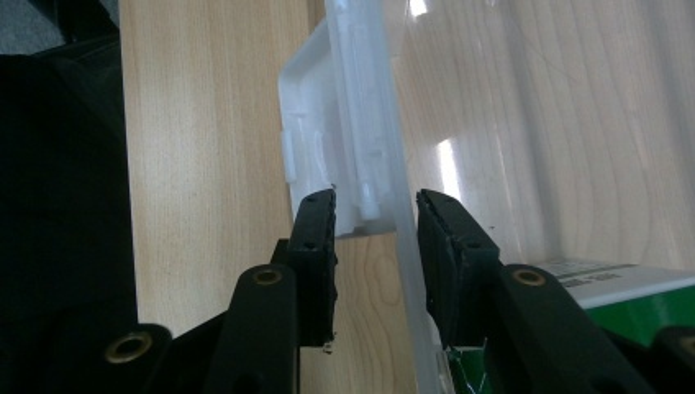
Can you tell how far the surface at [689, 150] is from the camera?
173 millimeters.
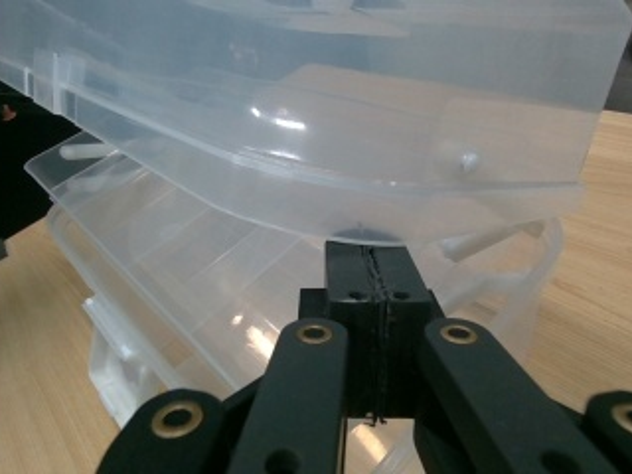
Can you tell how far the surface at [6, 241] is from the camera?
527 millimeters.
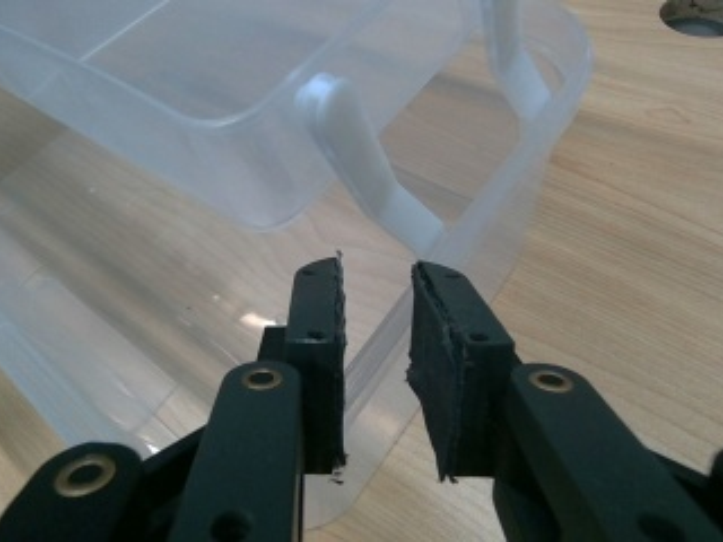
Can you tell how far the surface at [141, 439] is from the camera?
205 millimeters.
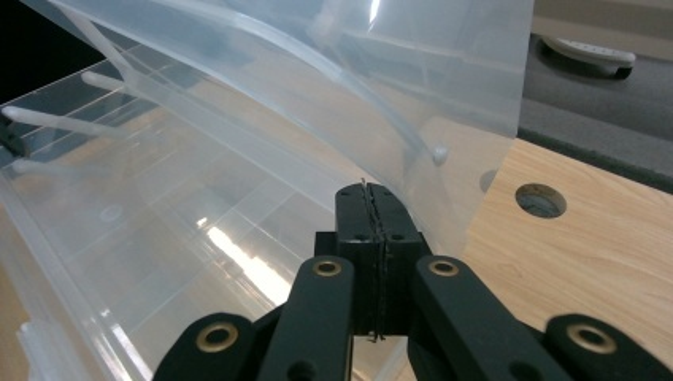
Can you tell how far the surface at [410, 262] is from the camera?
84 millimeters.
